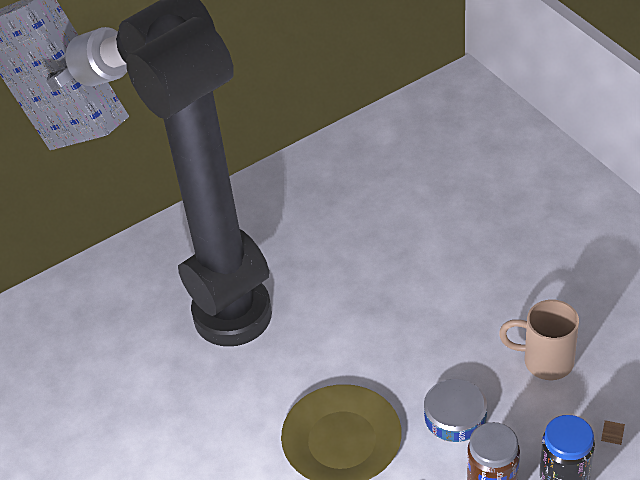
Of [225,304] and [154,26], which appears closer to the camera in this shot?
[154,26]

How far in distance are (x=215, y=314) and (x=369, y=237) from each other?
1.014 feet

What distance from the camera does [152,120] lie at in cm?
314.3

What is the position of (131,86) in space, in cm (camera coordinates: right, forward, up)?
(-46.9, 323.3, 38.2)

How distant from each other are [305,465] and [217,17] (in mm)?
1898

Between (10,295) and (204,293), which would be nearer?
(204,293)

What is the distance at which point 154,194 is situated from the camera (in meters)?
2.974

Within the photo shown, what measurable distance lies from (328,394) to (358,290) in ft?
0.663

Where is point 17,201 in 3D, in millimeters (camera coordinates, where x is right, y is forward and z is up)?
(-698, 2993, 89)

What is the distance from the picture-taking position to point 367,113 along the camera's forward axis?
7.205 feet

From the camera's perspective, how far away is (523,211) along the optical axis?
2.019m

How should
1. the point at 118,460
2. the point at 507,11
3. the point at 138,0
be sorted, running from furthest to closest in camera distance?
the point at 138,0
the point at 507,11
the point at 118,460

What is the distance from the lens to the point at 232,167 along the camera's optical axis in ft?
9.884

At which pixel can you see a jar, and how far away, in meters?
(493, 453), 1.608 meters

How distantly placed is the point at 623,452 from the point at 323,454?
398 millimetres

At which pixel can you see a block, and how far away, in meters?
[613,432], 1.723 meters

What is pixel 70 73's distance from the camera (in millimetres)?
1840

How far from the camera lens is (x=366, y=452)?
174.4 centimetres

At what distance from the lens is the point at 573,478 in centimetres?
164.3
